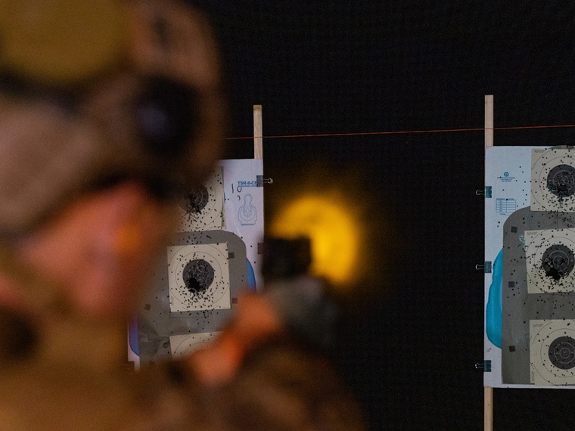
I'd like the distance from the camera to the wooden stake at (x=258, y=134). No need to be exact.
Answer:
Approx. 135 in
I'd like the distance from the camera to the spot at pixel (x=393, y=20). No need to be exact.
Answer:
Approx. 131 in
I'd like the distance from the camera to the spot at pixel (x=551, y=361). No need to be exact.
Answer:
Approx. 137 in
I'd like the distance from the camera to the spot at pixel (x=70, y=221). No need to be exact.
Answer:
Approx. 59 in
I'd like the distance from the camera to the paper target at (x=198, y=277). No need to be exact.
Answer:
Approx. 140 in
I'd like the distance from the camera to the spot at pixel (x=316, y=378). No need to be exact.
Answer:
Approx. 63 in
